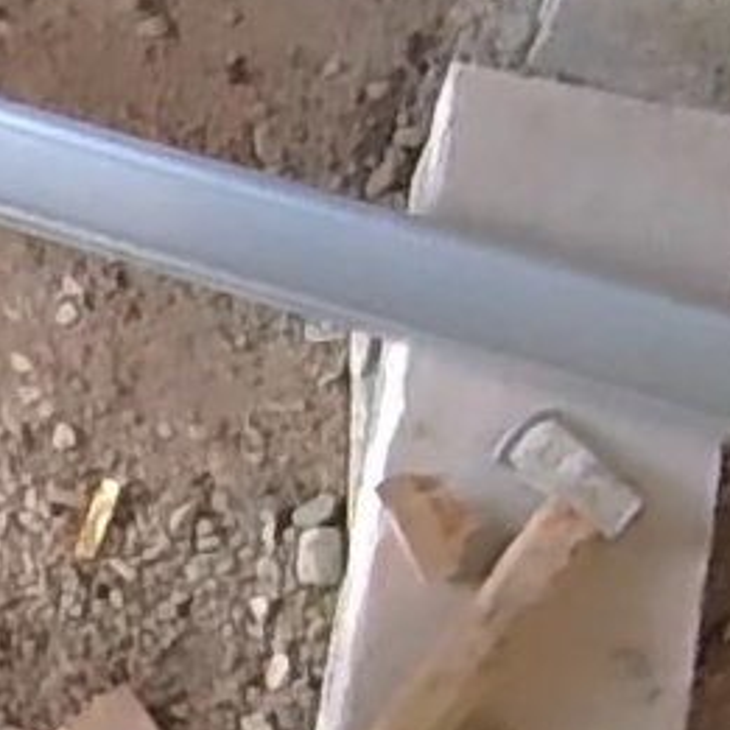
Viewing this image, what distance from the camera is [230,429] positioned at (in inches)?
47.46

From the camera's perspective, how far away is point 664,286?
3.286 ft

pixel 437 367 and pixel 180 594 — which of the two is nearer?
pixel 437 367

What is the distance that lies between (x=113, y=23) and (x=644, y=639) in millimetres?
620

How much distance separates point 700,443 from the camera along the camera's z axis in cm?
97.1

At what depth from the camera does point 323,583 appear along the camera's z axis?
117.6cm

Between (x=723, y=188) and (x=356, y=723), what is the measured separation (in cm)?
38.6

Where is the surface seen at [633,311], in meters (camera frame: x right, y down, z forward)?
(0.154, -0.031, 0.983)

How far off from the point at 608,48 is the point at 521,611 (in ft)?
1.457

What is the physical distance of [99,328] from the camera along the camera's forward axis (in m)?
1.214

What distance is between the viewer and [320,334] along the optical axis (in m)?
1.234

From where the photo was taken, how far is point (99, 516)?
46.57 inches

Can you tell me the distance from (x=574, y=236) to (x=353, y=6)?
35.0 centimetres

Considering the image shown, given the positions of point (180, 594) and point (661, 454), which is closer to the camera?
point (661, 454)

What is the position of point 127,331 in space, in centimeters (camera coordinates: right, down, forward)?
(-17.6, -2.5, 121.4)

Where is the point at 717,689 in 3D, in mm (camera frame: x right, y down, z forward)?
(244, 227, 1192)

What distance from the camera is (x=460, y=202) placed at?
1.015 metres

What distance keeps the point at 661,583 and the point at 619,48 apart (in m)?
0.409

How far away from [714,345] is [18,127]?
438 mm

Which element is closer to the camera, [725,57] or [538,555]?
[538,555]

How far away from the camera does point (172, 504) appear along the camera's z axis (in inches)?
46.89
